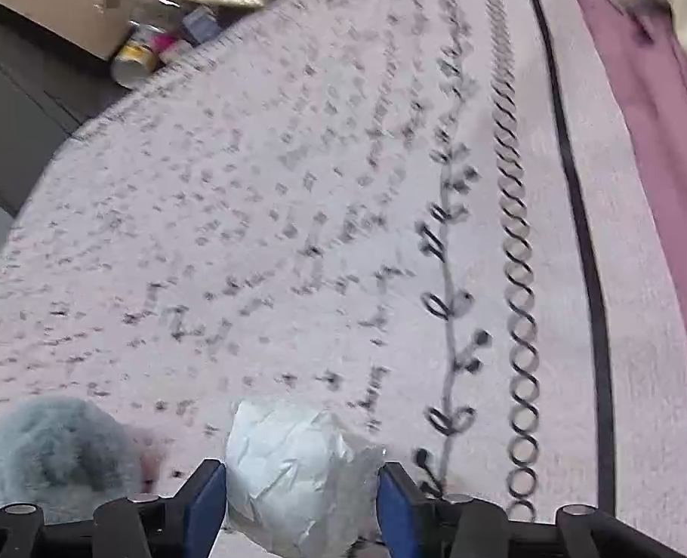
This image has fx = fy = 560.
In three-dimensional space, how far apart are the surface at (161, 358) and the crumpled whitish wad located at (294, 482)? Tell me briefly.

Around 20.5 centimeters, point to point.

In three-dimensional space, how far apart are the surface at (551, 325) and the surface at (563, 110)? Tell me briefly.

Around 12.6 centimeters, point to point.

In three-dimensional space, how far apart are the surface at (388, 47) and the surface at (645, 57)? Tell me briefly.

Around 18.3 centimeters, point to point.

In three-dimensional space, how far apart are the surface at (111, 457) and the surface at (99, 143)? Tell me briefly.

Around 51.6 centimeters, point to point.

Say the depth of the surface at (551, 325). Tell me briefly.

19.6 centimeters from the camera.

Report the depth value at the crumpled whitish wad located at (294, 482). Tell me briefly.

Roughly 12.5 centimeters from the viewpoint.

